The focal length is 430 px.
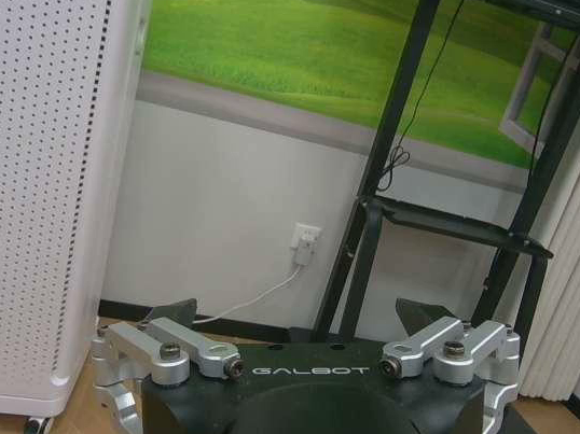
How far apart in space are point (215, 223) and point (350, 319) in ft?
1.61

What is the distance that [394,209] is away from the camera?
118.1 centimetres

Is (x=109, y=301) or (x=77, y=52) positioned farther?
(x=109, y=301)

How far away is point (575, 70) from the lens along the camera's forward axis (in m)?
1.23

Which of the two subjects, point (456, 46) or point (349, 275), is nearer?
point (456, 46)

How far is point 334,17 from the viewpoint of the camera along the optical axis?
1166 millimetres

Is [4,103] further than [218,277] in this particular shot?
No

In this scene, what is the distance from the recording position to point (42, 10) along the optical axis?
632 mm

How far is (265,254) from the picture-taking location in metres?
1.36

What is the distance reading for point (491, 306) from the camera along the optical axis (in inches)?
54.47

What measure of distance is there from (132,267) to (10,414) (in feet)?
1.72

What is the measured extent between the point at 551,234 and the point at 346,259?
654 millimetres

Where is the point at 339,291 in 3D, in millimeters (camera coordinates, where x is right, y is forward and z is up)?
(148, 1299, -225)

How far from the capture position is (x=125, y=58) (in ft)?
2.43

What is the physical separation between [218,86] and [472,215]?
92.9 cm

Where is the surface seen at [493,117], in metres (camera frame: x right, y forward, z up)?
(0.637, 1.344, 0.311)

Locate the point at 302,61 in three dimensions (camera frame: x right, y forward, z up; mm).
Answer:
(34, 1188, 437)

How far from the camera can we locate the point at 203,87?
3.820 ft

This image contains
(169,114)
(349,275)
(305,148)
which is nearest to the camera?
(169,114)

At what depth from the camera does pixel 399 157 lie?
52.30 inches

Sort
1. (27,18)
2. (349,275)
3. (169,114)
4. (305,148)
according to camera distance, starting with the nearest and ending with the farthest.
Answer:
(27,18) < (169,114) < (305,148) < (349,275)

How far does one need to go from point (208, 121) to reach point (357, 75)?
0.45m

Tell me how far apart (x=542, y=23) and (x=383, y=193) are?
27.05 inches
